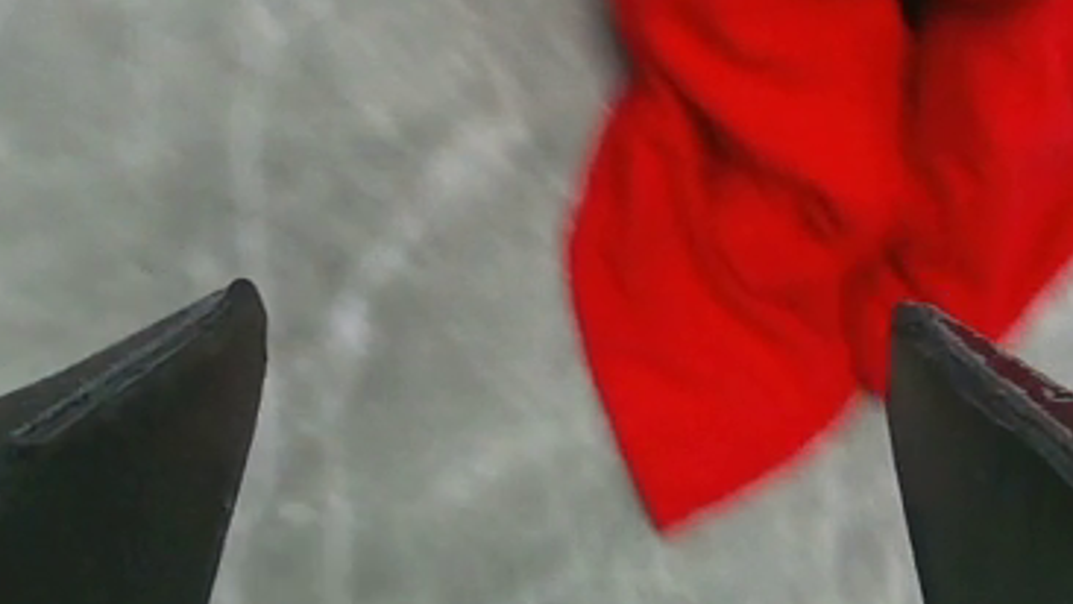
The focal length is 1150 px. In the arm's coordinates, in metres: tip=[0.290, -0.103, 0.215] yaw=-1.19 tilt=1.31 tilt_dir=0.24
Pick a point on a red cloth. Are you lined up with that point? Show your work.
Red cloth: pixel (819, 162)
Spot straight below the gripper: (248, 492)
Gap right in the picture ≈ 0.154 m
Gap up in the picture ≈ 0.110 m
Picture right, in the arm's axes = (cos(yaw), sin(yaw)) = (cos(-1.19), sin(-1.19)) = (0.372, -0.928)
Picture up, in the arm's axes = (-sin(yaw), cos(yaw)) = (0.928, 0.372)
Move = gap right · picture right + gap up · picture up = 0.154 · (0.372, -0.928) + 0.110 · (0.928, 0.372) = (0.159, -0.102) m
Target = tip + move = (0.290, -0.103) + (0.159, -0.102) = (0.449, -0.205) m
Length of the move = √(0.159² + (-0.102)²) = 0.189 m
Lined up (within 0.02 m)? 0.189 ≥ 0.02, so no
